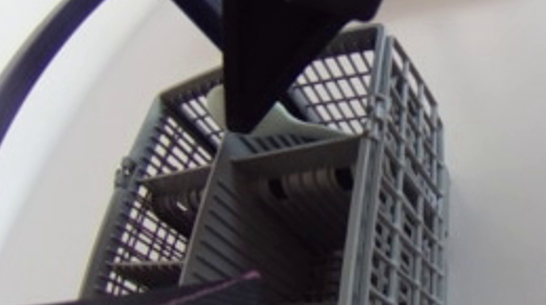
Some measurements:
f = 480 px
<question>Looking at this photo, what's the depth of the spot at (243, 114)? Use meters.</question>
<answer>0.165 m or so.</answer>
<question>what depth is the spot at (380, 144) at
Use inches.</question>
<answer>The spot at (380, 144) sits about 7.3 in away.</answer>
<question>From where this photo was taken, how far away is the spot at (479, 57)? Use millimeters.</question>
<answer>321 mm, roughly.</answer>
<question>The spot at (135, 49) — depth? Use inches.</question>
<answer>The camera is 27.9 in from the spot at (135, 49).</answer>
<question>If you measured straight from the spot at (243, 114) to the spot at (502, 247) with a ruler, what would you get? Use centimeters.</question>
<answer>Best guess: 16.2 cm.</answer>
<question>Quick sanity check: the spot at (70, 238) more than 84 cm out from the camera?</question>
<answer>Nope</answer>
